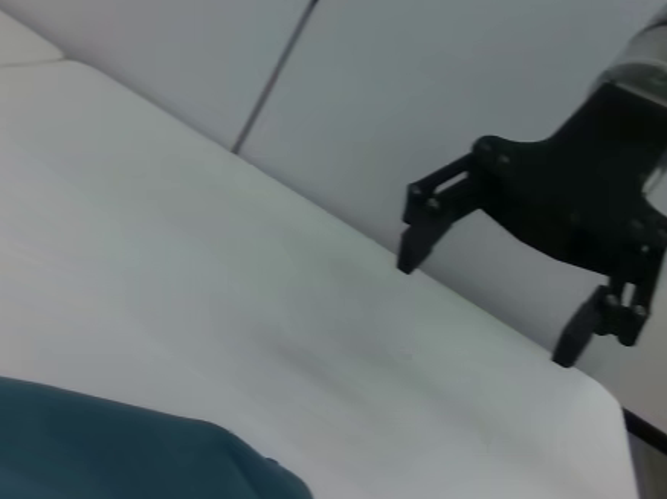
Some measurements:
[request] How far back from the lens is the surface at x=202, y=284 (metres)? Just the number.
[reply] 0.585
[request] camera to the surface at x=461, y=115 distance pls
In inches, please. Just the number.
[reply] 31.0
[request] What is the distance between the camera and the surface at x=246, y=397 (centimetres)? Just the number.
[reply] 49.7
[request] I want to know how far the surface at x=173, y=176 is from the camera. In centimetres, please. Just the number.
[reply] 72.2
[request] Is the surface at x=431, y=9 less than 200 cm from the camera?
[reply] Yep
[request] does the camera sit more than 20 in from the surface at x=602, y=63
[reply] Yep
